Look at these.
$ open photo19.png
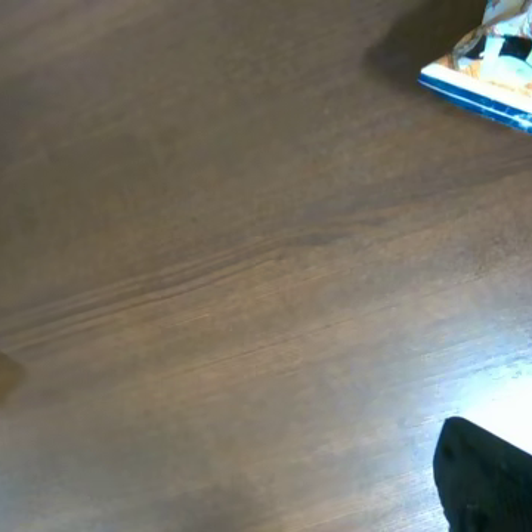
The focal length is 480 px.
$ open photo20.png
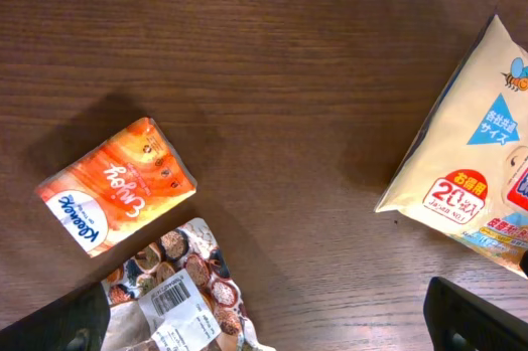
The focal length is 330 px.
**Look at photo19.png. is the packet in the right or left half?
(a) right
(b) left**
a

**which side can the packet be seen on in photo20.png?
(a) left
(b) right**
b

